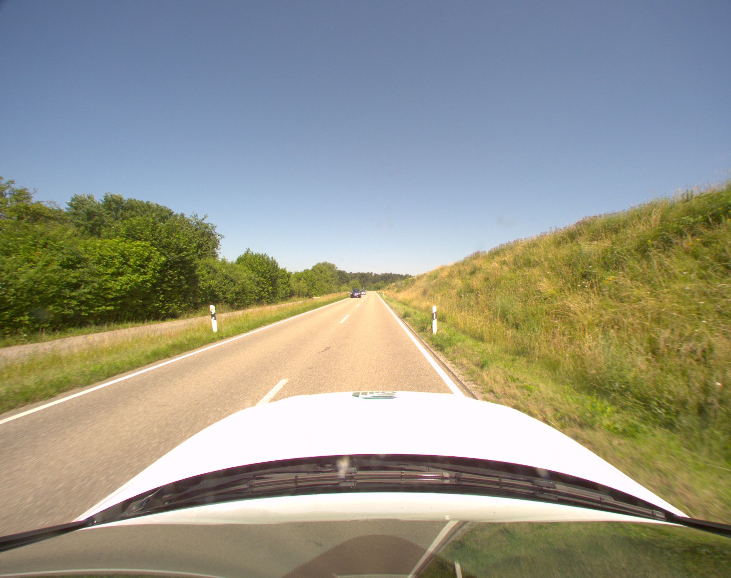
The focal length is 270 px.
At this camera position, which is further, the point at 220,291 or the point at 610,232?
the point at 220,291

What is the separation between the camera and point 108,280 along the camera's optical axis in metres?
13.2

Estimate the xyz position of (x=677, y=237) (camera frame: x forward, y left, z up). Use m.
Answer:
(8.02, -8.99, 1.43)

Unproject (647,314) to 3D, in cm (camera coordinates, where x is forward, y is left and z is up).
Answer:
(533, -540, -52)

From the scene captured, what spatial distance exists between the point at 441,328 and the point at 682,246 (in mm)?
6845

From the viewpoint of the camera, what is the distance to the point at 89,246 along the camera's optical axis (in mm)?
13419

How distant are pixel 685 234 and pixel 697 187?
3.49 m

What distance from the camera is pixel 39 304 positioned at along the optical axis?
1051cm

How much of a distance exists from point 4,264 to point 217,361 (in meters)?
10.8

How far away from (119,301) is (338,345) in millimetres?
13191

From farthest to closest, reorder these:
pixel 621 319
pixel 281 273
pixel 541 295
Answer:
pixel 281 273, pixel 541 295, pixel 621 319

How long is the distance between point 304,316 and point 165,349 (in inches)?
350

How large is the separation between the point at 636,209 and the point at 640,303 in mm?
8571

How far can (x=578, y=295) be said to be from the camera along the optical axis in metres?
7.84

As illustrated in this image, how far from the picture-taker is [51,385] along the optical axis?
4040mm

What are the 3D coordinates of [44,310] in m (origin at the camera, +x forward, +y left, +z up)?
(10.77, 12.85, -0.92)

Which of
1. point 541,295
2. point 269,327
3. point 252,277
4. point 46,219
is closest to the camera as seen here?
point 541,295

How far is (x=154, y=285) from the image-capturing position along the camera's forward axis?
623 inches

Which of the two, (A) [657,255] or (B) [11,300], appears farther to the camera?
(B) [11,300]

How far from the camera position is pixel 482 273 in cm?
1917

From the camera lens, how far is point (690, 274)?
6.42 meters

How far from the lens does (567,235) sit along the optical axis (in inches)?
571

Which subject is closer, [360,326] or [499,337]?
[499,337]
